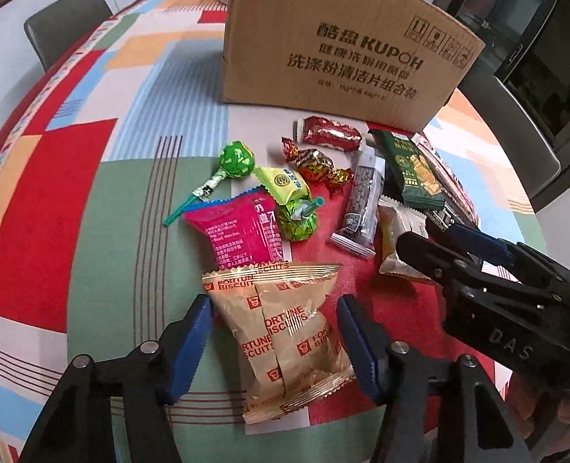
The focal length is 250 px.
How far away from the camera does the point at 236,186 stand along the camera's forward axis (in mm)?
171

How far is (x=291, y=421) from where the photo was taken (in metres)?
0.112

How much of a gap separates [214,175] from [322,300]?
0.352ft

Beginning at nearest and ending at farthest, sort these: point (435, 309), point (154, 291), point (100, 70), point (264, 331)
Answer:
point (264, 331) < point (154, 291) < point (435, 309) < point (100, 70)

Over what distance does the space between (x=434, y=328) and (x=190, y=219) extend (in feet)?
0.616

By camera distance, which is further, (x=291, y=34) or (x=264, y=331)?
(x=291, y=34)

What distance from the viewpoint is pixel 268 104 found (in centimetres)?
21.2

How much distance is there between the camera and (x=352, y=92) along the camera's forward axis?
0.203m

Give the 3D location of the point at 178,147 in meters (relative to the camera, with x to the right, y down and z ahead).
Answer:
(-0.083, -0.067, 0.176)

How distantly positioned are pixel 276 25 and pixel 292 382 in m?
0.222

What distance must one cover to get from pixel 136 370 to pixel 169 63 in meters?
0.314

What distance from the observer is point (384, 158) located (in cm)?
20.3

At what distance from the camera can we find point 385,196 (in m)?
0.192

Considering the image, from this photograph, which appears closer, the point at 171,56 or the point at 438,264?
the point at 438,264

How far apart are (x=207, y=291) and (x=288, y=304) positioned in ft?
0.122

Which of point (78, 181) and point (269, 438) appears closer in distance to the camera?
point (269, 438)

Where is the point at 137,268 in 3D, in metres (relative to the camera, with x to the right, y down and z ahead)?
(-0.089, 0.022, 0.131)

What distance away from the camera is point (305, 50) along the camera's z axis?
160 millimetres

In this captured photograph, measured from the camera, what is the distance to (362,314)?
0.095 m

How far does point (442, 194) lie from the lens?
19.9 centimetres

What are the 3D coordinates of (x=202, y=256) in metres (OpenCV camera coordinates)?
(-0.050, 0.015, 0.145)

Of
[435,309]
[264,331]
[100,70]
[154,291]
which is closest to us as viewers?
[264,331]

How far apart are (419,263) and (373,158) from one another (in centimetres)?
10.9
